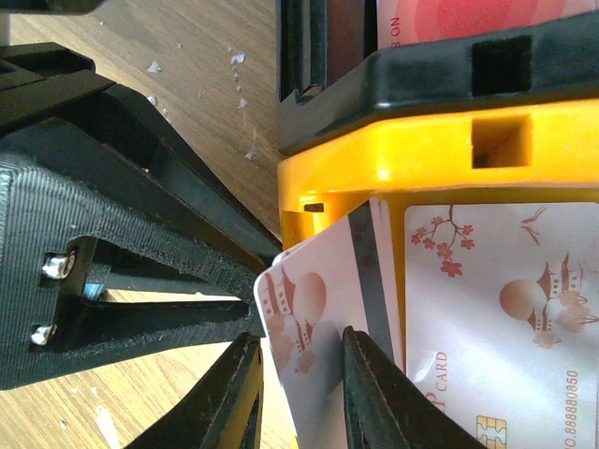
**depth check: pixel 271,49 vs pixel 78,26, which is farther**
pixel 78,26

**how far away is pixel 239,106 from the camera in this shot
(in cm) Roughly is fine. Leave out the unit.**
15

**how much deeper in the frame is pixel 473,387 than pixel 463,43
(in cm) Roughly is fine. Leave out the unit.**
7

**Please determine whether pixel 175,161 is closer to the camera than pixel 56,245.**
No.

